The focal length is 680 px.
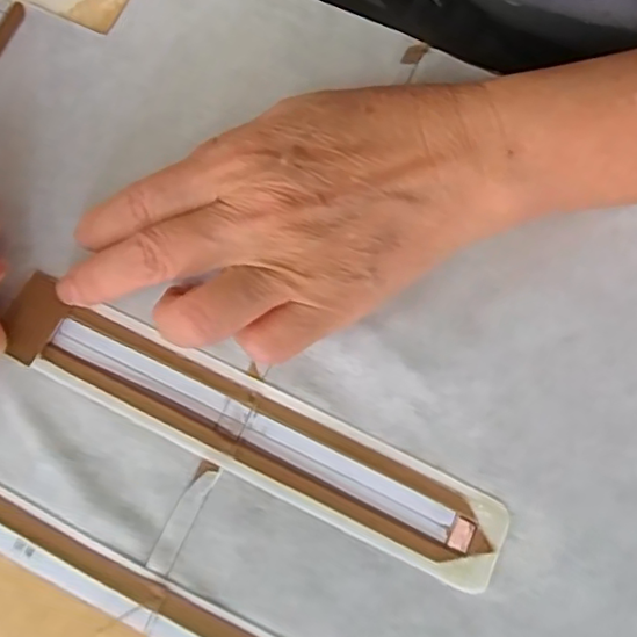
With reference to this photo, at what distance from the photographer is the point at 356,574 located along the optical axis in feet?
0.847

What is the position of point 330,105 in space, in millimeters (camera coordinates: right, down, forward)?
(5, -79, 238)

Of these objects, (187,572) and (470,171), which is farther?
(187,572)

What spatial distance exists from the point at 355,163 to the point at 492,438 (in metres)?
0.114

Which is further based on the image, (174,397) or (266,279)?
(174,397)

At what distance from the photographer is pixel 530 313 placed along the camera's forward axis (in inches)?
10.41

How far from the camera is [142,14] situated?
0.290m

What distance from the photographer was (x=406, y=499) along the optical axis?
26.3 cm

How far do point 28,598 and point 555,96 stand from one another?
0.840 feet

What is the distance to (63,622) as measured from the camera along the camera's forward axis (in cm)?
26.7

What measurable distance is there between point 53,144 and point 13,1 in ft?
0.244

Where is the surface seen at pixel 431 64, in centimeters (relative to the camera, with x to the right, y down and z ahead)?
(4.9, -11.1, 27.6)

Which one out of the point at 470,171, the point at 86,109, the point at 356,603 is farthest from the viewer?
the point at 86,109

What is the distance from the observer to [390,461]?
0.265 m

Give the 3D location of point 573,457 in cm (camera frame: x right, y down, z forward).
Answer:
(9.5, 4.7, 25.8)

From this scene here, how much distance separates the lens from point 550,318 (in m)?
0.264

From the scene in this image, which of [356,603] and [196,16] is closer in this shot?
[356,603]

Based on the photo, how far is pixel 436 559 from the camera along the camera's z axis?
0.846 ft

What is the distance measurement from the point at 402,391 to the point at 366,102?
0.108 m

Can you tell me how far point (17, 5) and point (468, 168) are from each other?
0.216 metres

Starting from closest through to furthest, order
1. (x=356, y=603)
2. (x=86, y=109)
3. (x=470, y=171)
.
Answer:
(x=470, y=171), (x=356, y=603), (x=86, y=109)

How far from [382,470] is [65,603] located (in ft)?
0.395

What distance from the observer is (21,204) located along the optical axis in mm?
284
